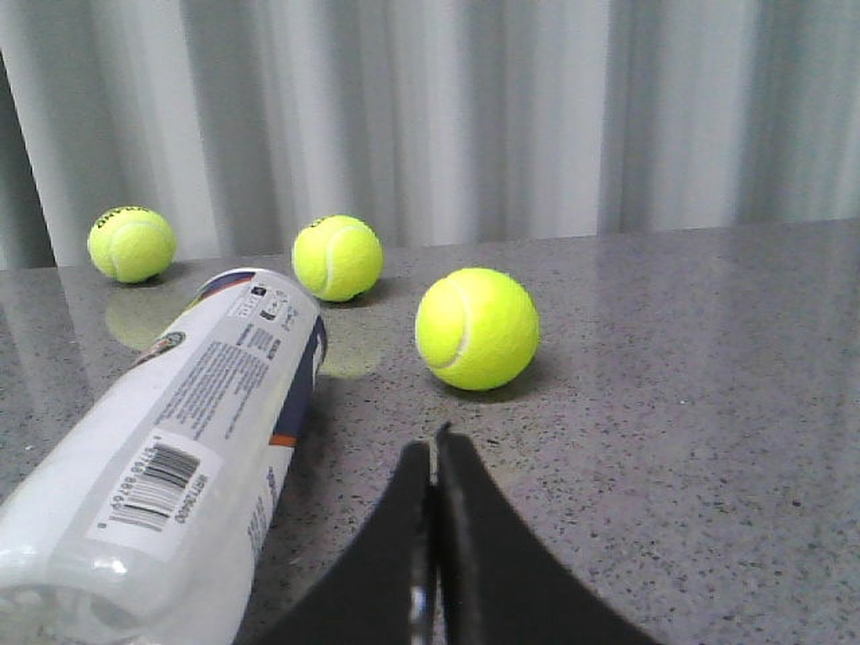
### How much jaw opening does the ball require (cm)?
6.7 centimeters.

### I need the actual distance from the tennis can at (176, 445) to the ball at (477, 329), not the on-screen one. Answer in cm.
17.0 centimeters.

